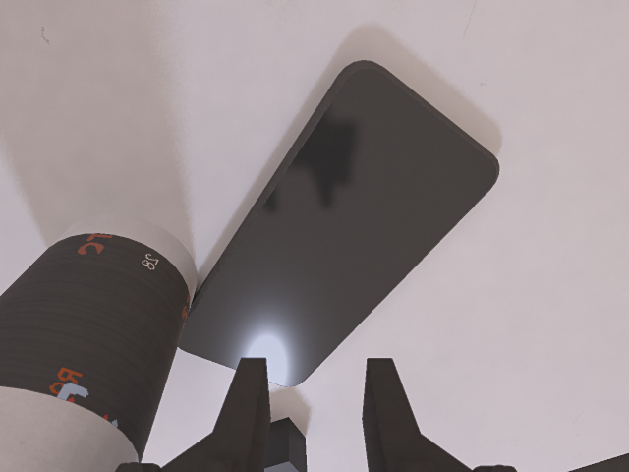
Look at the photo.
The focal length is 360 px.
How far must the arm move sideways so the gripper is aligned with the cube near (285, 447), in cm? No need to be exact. 2 cm to the left
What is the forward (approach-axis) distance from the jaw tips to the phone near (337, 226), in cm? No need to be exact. About 6 cm
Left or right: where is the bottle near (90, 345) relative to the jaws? Left
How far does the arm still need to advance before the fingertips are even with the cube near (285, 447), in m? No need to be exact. About 0.06 m
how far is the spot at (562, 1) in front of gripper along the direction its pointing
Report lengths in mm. About 68 mm
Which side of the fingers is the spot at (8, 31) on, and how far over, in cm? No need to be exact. 9 cm to the left
